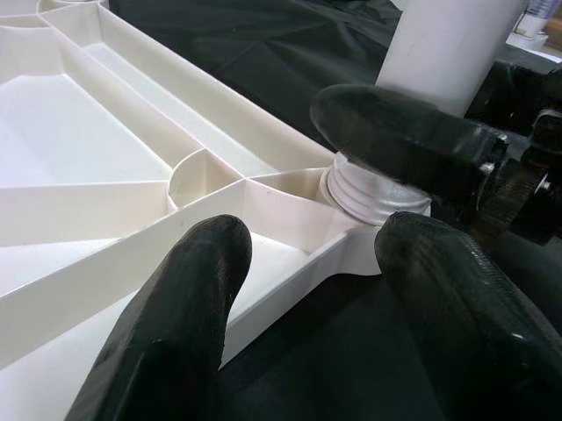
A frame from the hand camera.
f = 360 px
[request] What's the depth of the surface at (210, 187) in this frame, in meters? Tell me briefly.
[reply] Roughly 0.182 m from the viewpoint.
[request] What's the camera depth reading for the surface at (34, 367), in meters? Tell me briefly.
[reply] Looks like 0.120 m.
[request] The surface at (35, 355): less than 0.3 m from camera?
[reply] Yes.
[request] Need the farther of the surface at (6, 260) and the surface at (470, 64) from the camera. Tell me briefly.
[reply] The surface at (6, 260), by depth.
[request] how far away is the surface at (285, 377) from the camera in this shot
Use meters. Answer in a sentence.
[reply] The depth is 0.129 m.
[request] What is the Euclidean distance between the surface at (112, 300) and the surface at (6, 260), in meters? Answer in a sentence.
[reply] It's about 0.049 m.
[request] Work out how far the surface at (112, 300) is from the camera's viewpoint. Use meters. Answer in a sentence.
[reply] It's about 0.138 m away.
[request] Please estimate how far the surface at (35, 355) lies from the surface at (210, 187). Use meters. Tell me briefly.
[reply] 0.098 m
